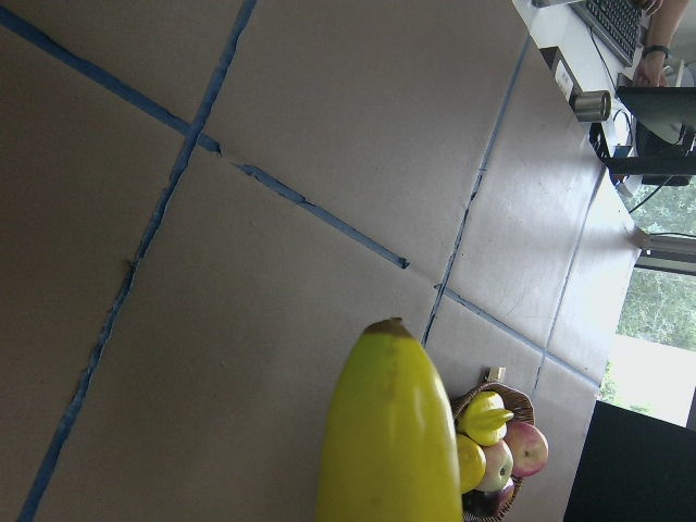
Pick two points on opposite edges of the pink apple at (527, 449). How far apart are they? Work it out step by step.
Actual size ≈ 8.1 cm
Endpoints: (521, 421), (533, 473)
Size in pixels = √((533 − 521)² + (473 − 421)²) = 53 px
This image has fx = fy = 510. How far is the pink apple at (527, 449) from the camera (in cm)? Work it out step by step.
Depth = focal length × actual size / size in pixels = 510 × 8.1 / 53 = 77.9 cm
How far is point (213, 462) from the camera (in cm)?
45.0
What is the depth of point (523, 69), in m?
0.738
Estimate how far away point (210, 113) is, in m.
0.397
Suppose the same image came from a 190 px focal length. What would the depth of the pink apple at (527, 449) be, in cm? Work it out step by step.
Depth = focal length × actual size / size in pixels = 190 × 8.1 / 53 = 29.0 cm
